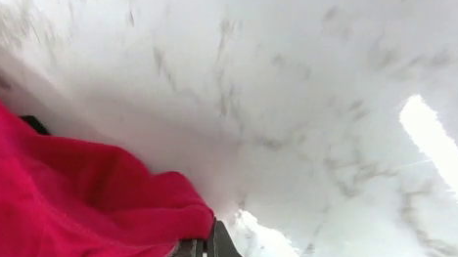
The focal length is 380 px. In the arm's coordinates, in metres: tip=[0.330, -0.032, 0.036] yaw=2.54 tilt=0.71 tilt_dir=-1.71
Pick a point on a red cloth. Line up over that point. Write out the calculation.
Red cloth: at (14, 212)
Going straight down, the gripper lands at: (224, 212)
Gap right in the image ≈ -0.111 m
Gap up in the image ≈ -0.010 m
Image right, in the arm's axes = (cos(yaw), sin(yaw)) = (cos(2.54), sin(2.54)) = (-0.824, 0.566)
Image up, in the arm's axes = (-sin(yaw), cos(yaw)) = (-0.566, -0.824)
Move = gap right × image right + gap up × image up = -0.111 × (-0.824, 0.566) + (-0.010) × (-0.566, -0.824) = (0.097, -0.055) m
New position = tip + move = (0.330, -0.032) + (0.097, -0.055) = (0.427, -0.087) m
Distance to move = √(0.097² + (-0.055)²) = 0.112 m
Lined up before moving (within 0.02 m)? 0.112 ≥ 0.02, so no
